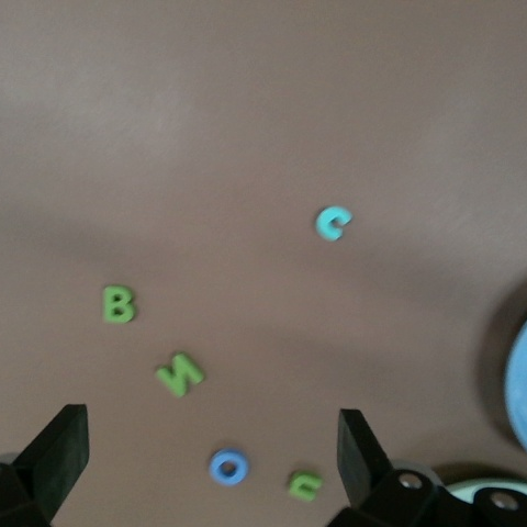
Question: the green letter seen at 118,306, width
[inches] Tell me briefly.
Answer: Maybe 1.0 inches.

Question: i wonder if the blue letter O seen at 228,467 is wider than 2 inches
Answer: no

